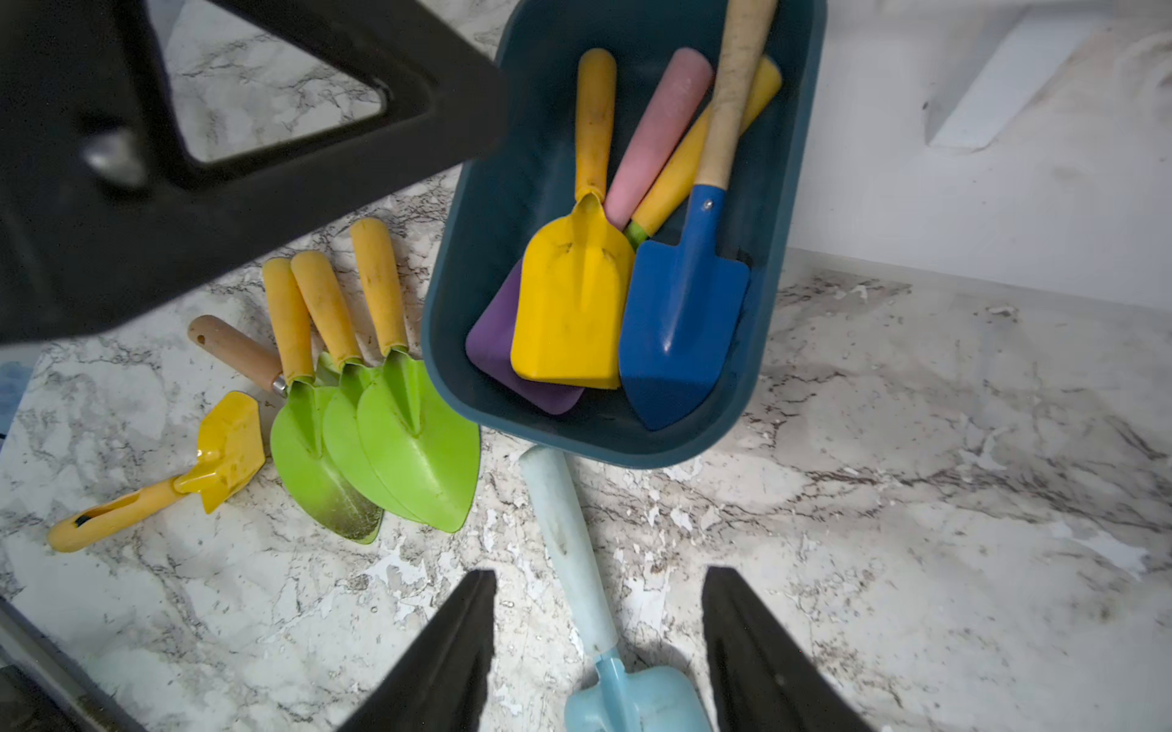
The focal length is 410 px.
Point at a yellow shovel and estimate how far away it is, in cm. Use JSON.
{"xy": [580, 255], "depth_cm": 22.3}
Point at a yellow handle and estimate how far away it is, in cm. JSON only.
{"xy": [596, 64], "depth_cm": 25.2}
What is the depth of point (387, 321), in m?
0.27
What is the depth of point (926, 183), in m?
0.20
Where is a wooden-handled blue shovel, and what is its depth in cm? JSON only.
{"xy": [685, 296], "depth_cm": 21.7}
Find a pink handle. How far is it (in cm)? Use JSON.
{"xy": [685, 80], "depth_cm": 21.7}
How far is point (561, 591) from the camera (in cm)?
23.4
